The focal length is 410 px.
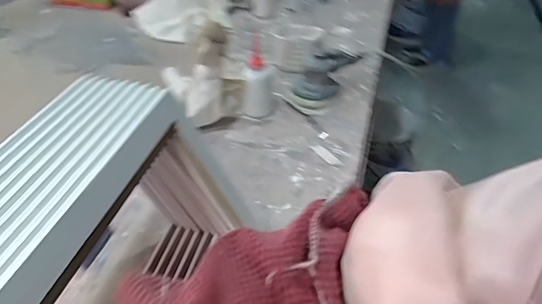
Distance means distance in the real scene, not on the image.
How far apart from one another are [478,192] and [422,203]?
0.03 metres

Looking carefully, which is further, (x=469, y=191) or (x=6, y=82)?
(x=6, y=82)

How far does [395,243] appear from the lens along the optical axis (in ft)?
0.61

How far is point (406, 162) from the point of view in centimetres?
157.1

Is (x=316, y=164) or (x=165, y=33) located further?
(x=165, y=33)

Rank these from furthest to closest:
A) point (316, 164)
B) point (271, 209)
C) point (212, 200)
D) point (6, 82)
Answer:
1. point (6, 82)
2. point (316, 164)
3. point (271, 209)
4. point (212, 200)

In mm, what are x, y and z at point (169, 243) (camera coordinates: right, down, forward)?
(-135, 123, 545)

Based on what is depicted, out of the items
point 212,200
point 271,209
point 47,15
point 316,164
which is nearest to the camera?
point 212,200

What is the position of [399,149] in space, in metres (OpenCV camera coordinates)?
(0.481, -0.010, 1.530)

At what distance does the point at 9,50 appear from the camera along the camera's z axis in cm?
97.4

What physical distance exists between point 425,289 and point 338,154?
21.86 inches

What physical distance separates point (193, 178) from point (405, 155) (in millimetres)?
1232

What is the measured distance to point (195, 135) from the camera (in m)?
0.48

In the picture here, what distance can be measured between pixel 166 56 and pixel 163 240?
0.62 m

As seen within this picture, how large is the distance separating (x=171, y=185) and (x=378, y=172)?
111.0 cm

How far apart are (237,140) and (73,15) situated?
0.97 metres

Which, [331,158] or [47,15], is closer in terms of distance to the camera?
[331,158]

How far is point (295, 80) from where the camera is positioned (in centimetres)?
90.5

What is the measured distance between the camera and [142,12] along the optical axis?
1231mm

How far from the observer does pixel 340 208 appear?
0.22 meters

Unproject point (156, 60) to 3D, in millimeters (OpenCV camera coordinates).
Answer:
(-290, -234, 1040)

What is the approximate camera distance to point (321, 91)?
838 millimetres

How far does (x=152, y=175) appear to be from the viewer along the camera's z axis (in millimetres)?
501
